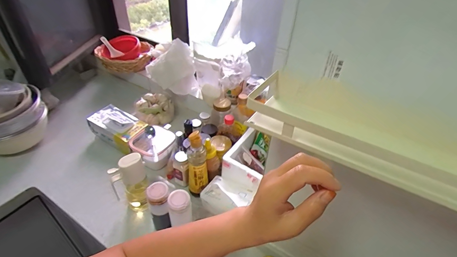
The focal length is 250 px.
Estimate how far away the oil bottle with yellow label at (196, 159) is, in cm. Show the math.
Edges: (195, 130), (198, 196)
Actual span ≈ 19.5 cm
Span in pixels = √((198 - 195)² + (196 - 130)²) = 66 px
Distance = focal length · actual span / span in pixels = 250 · 19.5 / 66 = 73.9 cm
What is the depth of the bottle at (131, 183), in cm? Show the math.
Edges: (122, 156), (141, 211)
Actual span ≈ 16.7 cm
Span in pixels = √((141 - 122)² + (211 - 156)²) = 58 px
Distance = focal length · actual span / span in pixels = 250 · 16.7 / 58 = 72.0 cm
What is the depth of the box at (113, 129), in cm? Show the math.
Edges: (86, 119), (129, 147)
Actual span ≈ 19.8 cm
Span in pixels = √((129 - 86)² + (147 - 119)²) = 51 px
Distance = focal length · actual span / span in pixels = 250 · 19.8 / 51 = 97.1 cm
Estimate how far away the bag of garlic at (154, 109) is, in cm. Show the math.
Edges: (134, 109), (174, 109)
Actual span ≈ 17.1 cm
Span in pixels = 174 - 134 = 40 px
Distance = focal length · actual span / span in pixels = 250 · 17.1 / 40 = 106.9 cm
